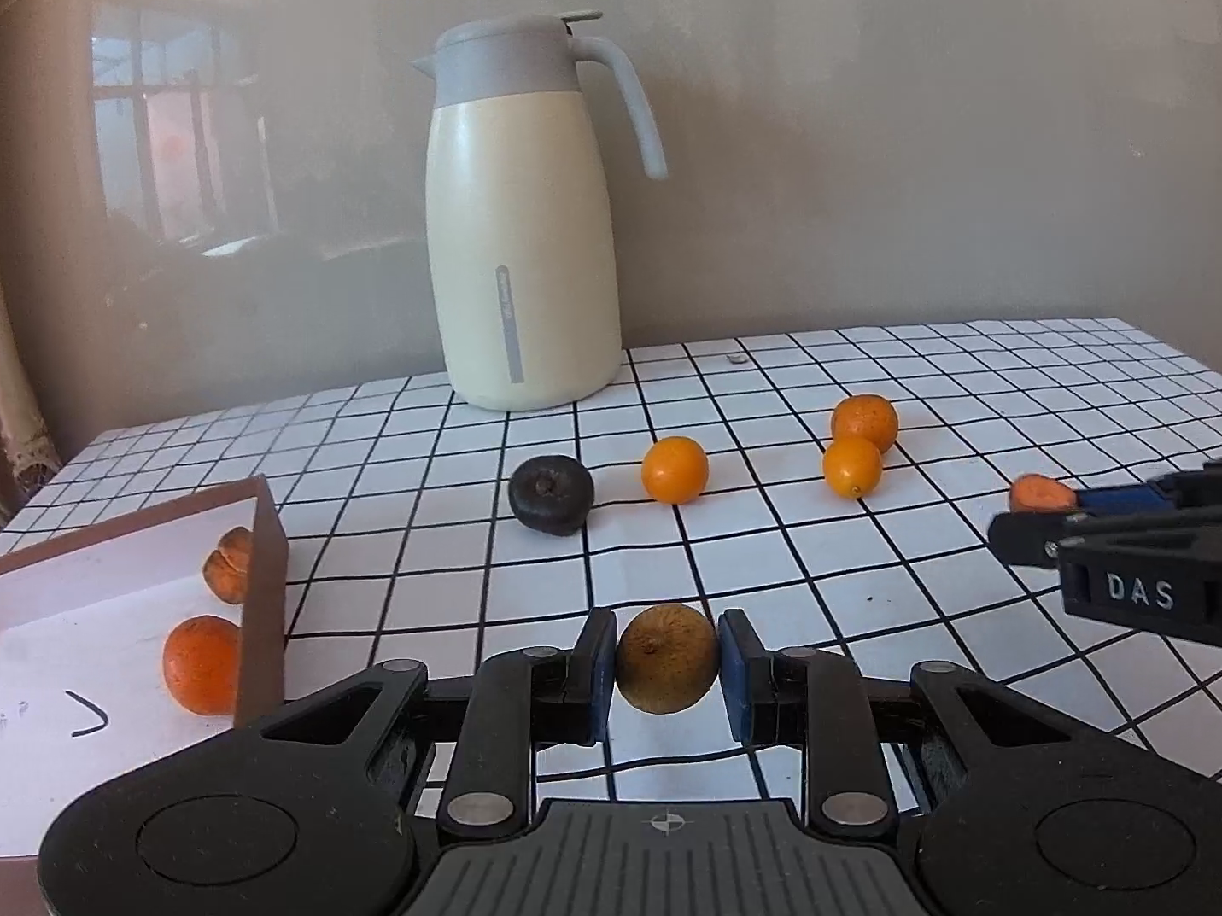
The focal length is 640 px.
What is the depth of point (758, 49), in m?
0.450
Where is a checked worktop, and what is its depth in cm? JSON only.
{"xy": [840, 564], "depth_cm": 27.9}
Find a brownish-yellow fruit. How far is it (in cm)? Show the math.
Position in the image: (666, 656)
Edge pixels: (667, 603), (667, 714)
Size in pixels = 714 - 603 = 111 px
Real size ≈ 2.4 cm
Depth = focal length × real size / size in pixels = 640 × 2.4 / 111 = 13.8 cm
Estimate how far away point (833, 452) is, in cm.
31.9
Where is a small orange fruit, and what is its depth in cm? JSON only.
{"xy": [675, 470], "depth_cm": 31.5}
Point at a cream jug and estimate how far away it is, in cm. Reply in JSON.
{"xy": [519, 224], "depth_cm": 37.3}
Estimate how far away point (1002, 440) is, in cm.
36.9
